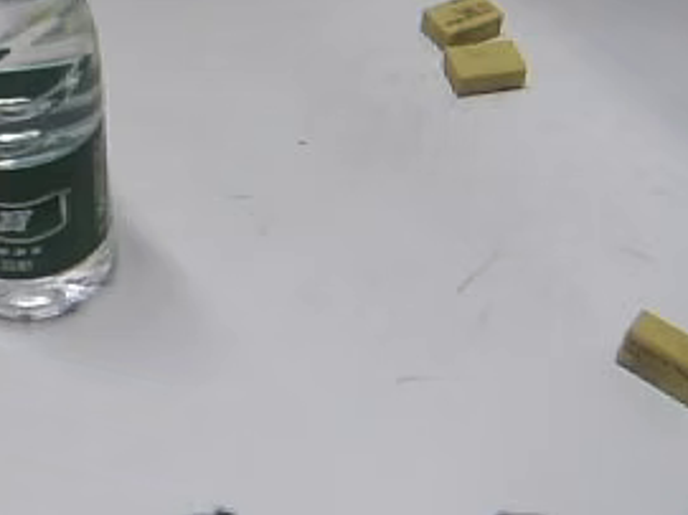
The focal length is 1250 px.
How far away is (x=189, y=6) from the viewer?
22.27 inches

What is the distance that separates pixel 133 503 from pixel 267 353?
0.074m

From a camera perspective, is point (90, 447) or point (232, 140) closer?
point (90, 447)

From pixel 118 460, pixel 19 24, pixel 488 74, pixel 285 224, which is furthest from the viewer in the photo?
pixel 488 74

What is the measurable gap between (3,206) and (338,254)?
13.3 cm

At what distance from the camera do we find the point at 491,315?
459 mm

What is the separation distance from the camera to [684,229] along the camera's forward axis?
497mm

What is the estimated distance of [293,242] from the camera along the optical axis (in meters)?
0.476

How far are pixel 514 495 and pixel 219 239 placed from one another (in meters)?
0.148

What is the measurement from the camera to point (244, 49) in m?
0.549

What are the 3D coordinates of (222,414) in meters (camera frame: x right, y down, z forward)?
(-0.041, 0.053, 0.421)

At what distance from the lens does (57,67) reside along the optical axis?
363 mm

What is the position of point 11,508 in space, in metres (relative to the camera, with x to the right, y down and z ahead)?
(-0.104, 0.079, 0.390)

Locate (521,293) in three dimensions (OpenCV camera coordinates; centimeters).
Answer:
(6.7, 1.3, 46.8)

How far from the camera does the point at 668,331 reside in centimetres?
44.0

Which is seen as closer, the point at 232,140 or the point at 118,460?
the point at 118,460

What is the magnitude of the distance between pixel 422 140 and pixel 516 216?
5.4 cm

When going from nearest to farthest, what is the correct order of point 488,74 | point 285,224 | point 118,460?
point 118,460, point 285,224, point 488,74

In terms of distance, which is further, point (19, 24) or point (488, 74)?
point (488, 74)

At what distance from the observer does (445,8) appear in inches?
21.93

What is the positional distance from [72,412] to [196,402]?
0.136 feet

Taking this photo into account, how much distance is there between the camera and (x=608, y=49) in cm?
57.0

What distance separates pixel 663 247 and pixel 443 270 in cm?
9.0
